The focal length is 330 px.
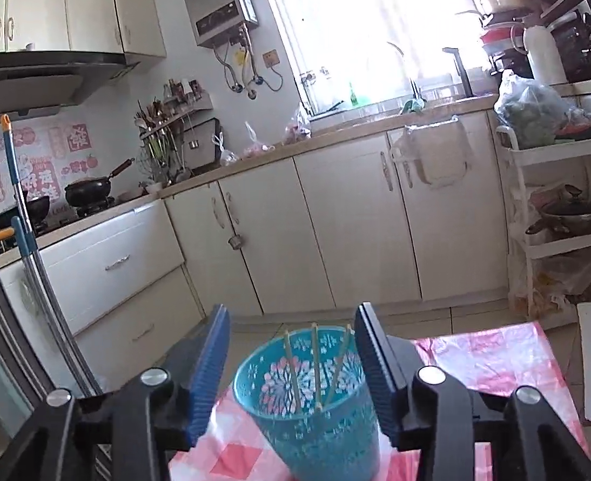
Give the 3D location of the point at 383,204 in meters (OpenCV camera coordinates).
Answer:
(0.321, -0.129, 1.184)

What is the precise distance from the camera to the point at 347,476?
10.42 inches

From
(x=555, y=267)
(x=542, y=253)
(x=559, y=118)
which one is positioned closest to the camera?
(x=559, y=118)

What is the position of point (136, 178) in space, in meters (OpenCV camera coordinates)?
(-1.070, -0.409, 2.028)

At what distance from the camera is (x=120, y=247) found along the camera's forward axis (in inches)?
49.61

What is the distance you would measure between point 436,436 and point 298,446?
0.757ft

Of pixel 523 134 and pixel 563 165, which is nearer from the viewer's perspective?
pixel 523 134

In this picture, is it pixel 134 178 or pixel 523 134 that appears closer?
pixel 523 134

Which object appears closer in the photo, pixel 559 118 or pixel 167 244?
pixel 559 118

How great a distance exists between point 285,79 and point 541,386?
1.77 m

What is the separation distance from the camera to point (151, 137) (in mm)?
1911

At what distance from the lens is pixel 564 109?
0.64 meters

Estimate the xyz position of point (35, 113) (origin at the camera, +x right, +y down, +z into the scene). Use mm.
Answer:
(-1483, -711, 1354)

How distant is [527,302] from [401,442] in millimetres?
1106

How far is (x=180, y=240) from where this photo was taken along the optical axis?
159.5cm

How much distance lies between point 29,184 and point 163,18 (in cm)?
139.0

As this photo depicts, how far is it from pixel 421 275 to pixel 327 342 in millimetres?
993

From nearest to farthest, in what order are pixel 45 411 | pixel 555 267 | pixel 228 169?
pixel 45 411 < pixel 555 267 < pixel 228 169

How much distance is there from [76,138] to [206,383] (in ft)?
7.00

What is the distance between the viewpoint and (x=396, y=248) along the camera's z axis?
1222mm

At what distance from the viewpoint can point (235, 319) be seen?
1.66m

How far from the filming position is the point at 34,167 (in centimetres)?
137.0

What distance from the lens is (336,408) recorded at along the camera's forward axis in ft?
0.76
